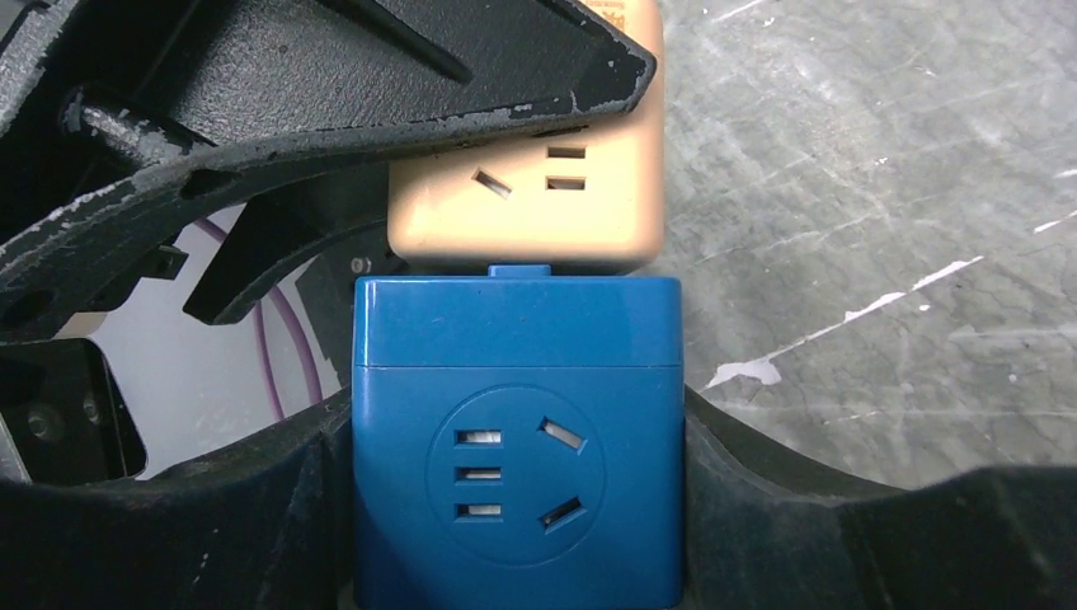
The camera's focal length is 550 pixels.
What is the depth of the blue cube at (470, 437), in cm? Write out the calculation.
Actual span ≈ 5.6 cm
Edges: (354, 437), (682, 437)
Apparent span = 682 - 354 = 328 px
Distance from the camera = focal length * actual span / apparent span = 550 * 5.6 / 328 = 9.4 cm
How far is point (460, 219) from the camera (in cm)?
10.1
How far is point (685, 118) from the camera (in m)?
0.254
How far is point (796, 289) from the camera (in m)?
0.232
